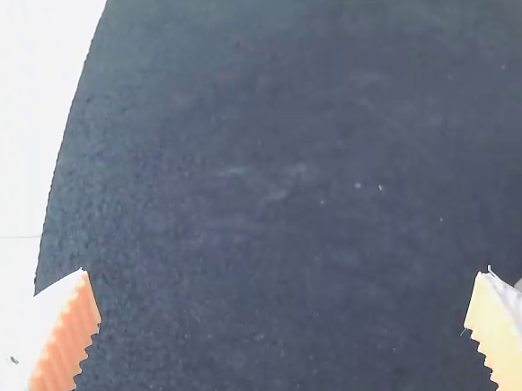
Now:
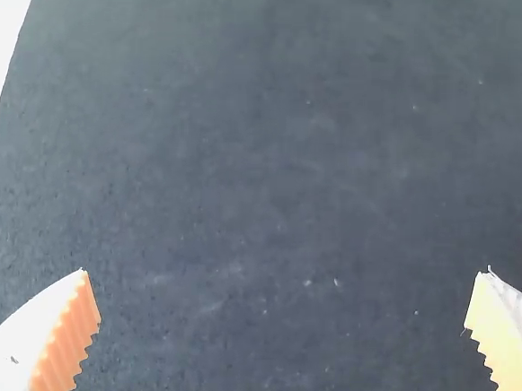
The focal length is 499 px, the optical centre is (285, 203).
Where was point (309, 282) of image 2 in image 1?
[359, 185]
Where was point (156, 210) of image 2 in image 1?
[239, 121]
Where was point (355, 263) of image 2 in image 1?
[396, 177]
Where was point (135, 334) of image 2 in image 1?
[210, 211]
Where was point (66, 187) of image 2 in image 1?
[160, 98]
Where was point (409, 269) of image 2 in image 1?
[438, 188]
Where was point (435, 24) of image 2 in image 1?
[471, 22]
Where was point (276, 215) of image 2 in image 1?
[337, 135]
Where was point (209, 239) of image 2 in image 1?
[282, 146]
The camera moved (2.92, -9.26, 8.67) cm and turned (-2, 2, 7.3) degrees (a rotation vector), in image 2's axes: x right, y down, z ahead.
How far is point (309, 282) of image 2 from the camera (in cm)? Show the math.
In image 1: (359, 185)
Lens distortion: small
Corrected for the turn = (359, 185) rotated by (2, -2, -7.3) degrees = (337, 160)
Shift in y = 160 - 282 = -122 px
Pixels from centre = 160 - 203 = -43 px
Depth = (focal length * move down - pixels from centre * move ahead) / shift = (499 * (-9.26) - (-43) * 8.67) / (-122) = (-4620.74 - (-372.81)) / (-122) = -4247.93 / (-122) = 34.8 cm
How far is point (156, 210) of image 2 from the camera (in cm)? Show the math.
In image 1: (239, 121)
Lens distortion: small
Corrected for the turn = (239, 121) rotated by (2, -2, -7.3) degrees = (210, 110)
Shift in y = 110 - 210 = -100 px
Pixels from centre = 110 - 203 = -93 px
Depth = (focal length * move down - pixels from centre * move ahead) / shift = (499 * (-9.26) - (-93) * 8.67) / (-100) = (-4620.74 - (-806.31)) / (-100) = -3814.43 / (-100) = 38.1 cm
